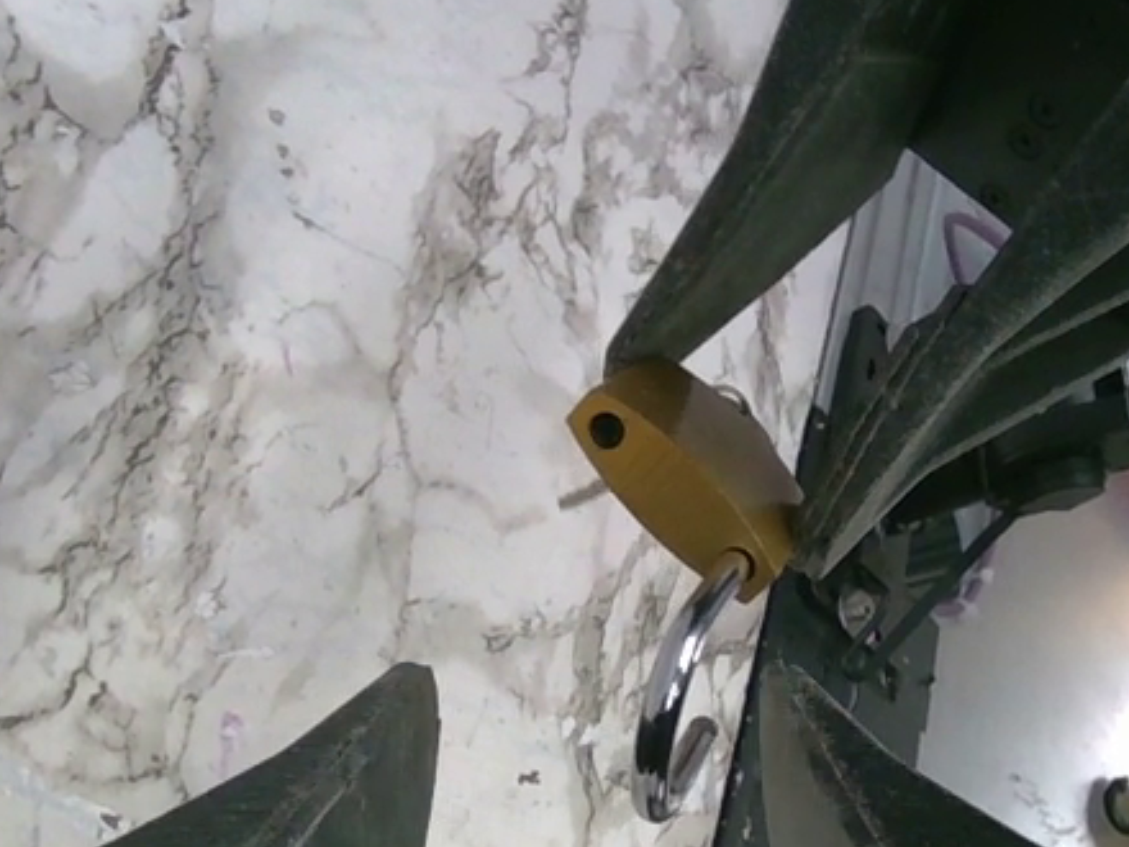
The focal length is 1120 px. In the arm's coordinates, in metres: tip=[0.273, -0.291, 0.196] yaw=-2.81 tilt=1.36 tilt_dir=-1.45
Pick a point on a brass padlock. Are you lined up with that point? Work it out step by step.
Brass padlock: pixel (673, 442)
Where the gripper would land if lowered straight down: (86, 837)
Offset right in the picture ≈ 0.001 m
Offset up in the picture ≈ 0.033 m
Picture right, in the arm's axes = (cos(yaw), sin(yaw)) = (cos(-2.81), sin(-2.81)) = (-0.946, -0.326)
Picture up, in the arm's axes = (-sin(yaw), cos(yaw)) = (0.326, -0.946)
Move = offset right × picture right + offset up × picture up = 0.001 × (-0.946, -0.326) + 0.033 × (0.326, -0.946) = (0.010, -0.032) m
Target = tip + move = (0.273, -0.291) + (0.010, -0.032) = (0.283, -0.323) m
Distance to move = √(0.010² + (-0.032)²) = 0.034 m
Lined up (within 0.02 m)? 0.034 ≥ 0.02, so no
